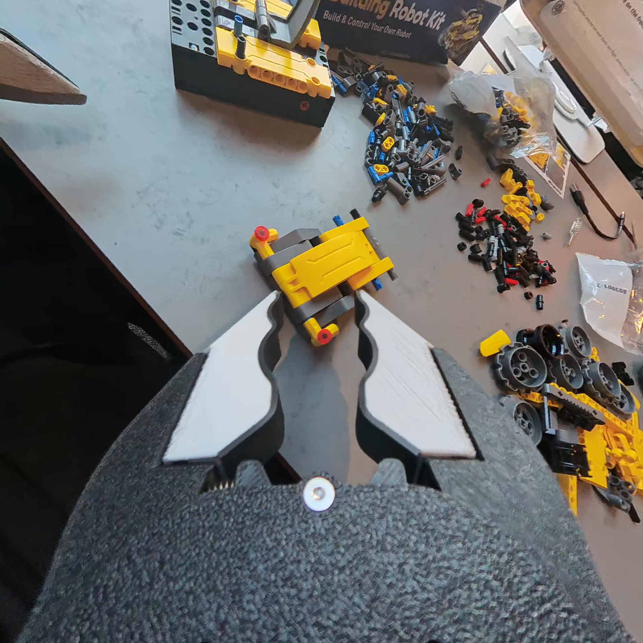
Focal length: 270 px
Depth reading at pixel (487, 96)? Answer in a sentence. It's roughly 9.9 in from the lens.
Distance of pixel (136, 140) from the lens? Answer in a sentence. Pixel (136, 140) sits about 6.0 in away.
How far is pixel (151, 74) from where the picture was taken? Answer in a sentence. I'd estimate 6.6 in.
